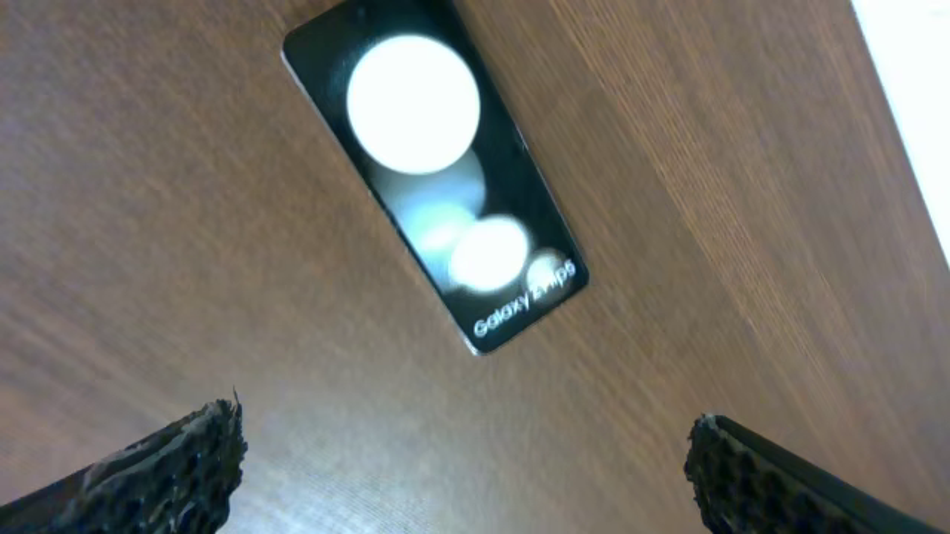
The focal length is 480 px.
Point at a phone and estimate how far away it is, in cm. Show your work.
Location: (380, 58)
Endpoints: (377, 200), (509, 115)
Span in the image = √((509 - 377)² + (200 - 115)²) = 157 px
True span ≈ 7.4 cm
Depth = focal length × true span / span in the image = 480 × 7.4 / 157 = 22.6 cm
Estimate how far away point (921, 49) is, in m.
0.263
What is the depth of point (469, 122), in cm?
22.4
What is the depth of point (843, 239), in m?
0.313
